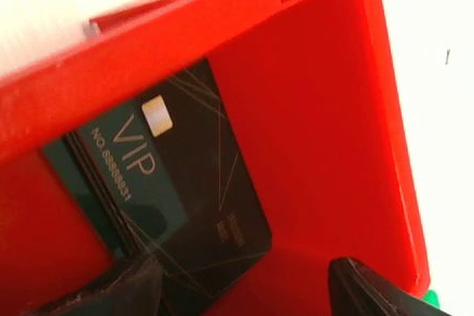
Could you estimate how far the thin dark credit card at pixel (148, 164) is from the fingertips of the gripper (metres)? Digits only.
0.045

